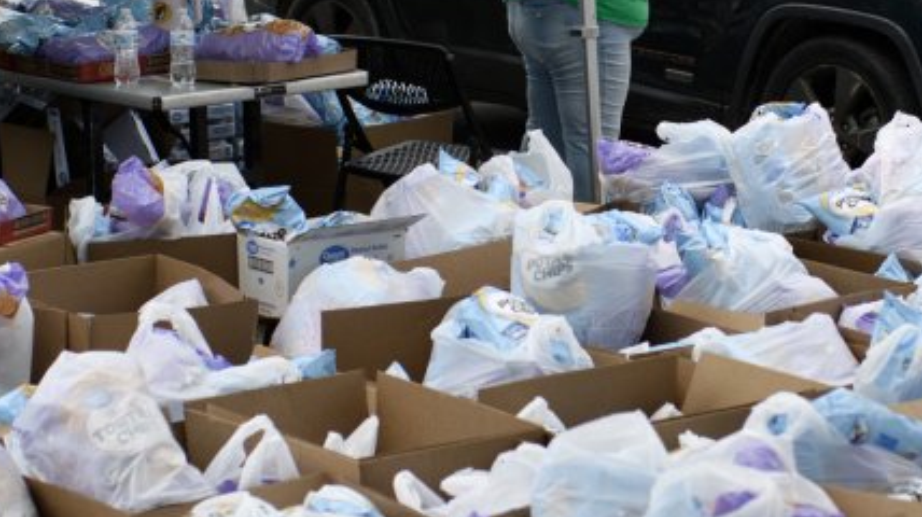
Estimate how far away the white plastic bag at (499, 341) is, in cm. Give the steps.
Opposite edges: (424, 382), (583, 346)
True size ≈ 34.4 cm
Size in pixels = √((583 − 424)² + (382 − 346)²) = 163 px
Focal length ≈ 2200 px
Distance from the camera = focal length × true size ÷ size in pixels = 2200 × 34.4 ÷ 163 = 464.3 cm
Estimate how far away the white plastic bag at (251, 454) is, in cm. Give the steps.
Opposite edges: (203, 474), (287, 443)
True size ≈ 16.3 cm
Size in pixels = √((287 − 203)² + (474 − 443)²) = 90 px
Distance from the camera = focal length × true size ÷ size in pixels = 2200 × 16.3 ÷ 90 = 398.4 cm
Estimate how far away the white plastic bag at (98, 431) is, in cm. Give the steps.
Opposite edges: (10, 446), (182, 448)
True size ≈ 31.0 cm
Size in pixels = √((182 − 10)² + (448 − 446)²) = 172 px
Distance from the camera = focal length × true size ÷ size in pixels = 2200 × 31.0 ÷ 172 = 396.5 cm
